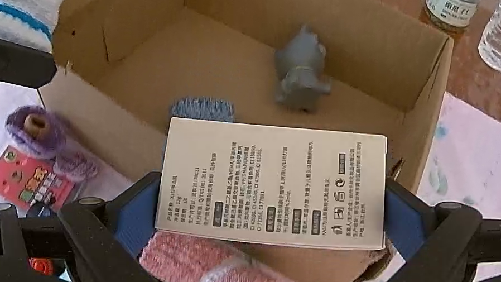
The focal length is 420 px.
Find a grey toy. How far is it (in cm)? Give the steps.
Position in the image: (300, 62)
Edges: (301, 27), (303, 110)
Apparent size = √((303 − 301)² + (110 − 27)²) = 83 px
Real size ≈ 7.8 cm
Depth = focal length × real size / apparent size = 420 × 7.8 / 83 = 39.5 cm
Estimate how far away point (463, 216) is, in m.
0.086
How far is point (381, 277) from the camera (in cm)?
28.8
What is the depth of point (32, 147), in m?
0.280
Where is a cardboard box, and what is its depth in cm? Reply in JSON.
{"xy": [194, 14], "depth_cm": 46.2}
